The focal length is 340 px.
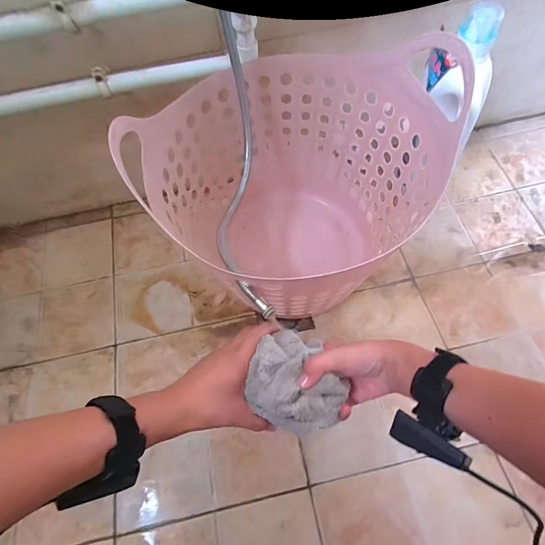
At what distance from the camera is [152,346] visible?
0.651 metres

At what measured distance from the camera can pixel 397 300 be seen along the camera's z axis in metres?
0.665

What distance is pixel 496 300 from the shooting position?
661mm

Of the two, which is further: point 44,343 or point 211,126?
point 44,343

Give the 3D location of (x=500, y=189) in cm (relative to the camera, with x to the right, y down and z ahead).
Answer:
(50.6, -18.4, 75.9)

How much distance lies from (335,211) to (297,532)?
0.572 m

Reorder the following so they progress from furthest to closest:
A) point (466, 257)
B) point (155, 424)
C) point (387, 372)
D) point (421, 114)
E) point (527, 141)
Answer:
point (527, 141)
point (466, 257)
point (421, 114)
point (387, 372)
point (155, 424)

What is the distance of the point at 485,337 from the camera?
625mm

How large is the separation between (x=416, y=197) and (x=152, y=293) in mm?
521

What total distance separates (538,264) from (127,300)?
0.828 meters

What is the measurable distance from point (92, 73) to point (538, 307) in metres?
0.865

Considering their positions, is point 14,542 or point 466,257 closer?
point 14,542

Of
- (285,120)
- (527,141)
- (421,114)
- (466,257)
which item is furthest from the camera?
(527,141)

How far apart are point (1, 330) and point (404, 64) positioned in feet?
2.791

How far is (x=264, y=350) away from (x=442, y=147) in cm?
33.7

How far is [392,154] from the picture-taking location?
55.9 cm

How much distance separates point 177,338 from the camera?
65.7 cm

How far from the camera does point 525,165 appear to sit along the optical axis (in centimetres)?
78.2

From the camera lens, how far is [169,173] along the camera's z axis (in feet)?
1.655

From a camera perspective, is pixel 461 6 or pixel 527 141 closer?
pixel 461 6

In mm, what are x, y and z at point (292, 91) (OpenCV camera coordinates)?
(33, -308, 582)

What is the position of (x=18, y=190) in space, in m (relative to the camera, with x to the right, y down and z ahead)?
(-0.529, -0.170, 0.713)

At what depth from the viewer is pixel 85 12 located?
44.1 centimetres
